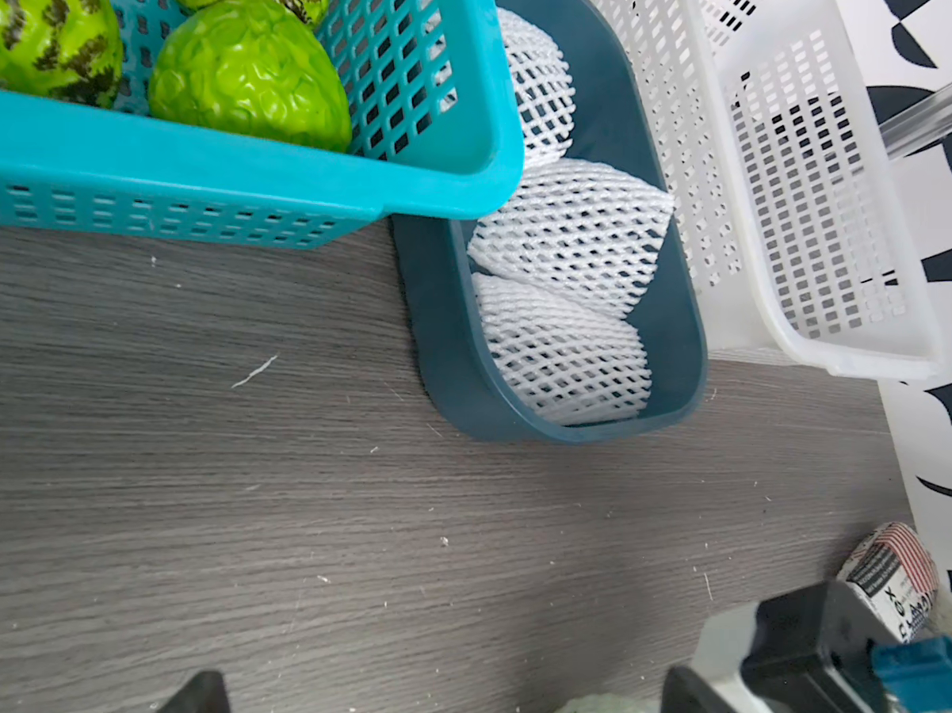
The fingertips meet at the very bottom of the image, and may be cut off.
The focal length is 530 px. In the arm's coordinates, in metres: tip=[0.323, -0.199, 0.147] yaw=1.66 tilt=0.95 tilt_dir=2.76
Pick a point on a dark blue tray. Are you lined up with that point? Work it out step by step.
Dark blue tray: pixel (450, 371)
Spot straight below the gripper: (248, 651)
Gap right in the picture: about 0.066 m
Gap up in the picture: about 0.107 m
Picture right, in the arm's axes = (cos(yaw), sin(yaw)) = (cos(1.66), sin(1.66)) = (-0.089, 0.996)
Picture up, in the arm's axes = (-sin(yaw), cos(yaw)) = (-0.996, -0.089)
Move = gap right * picture right + gap up * picture up = 0.066 * (-0.089, 0.996) + 0.107 * (-0.996, -0.089) = (-0.112, 0.056) m
Target = tip + move = (0.323, -0.199) + (-0.112, 0.056) = (0.211, -0.143) m
Distance to move = sqrt((-0.112)^2 + 0.056^2) = 0.125 m
Lined up (within 0.02 m)? 0.125 >= 0.02, so no
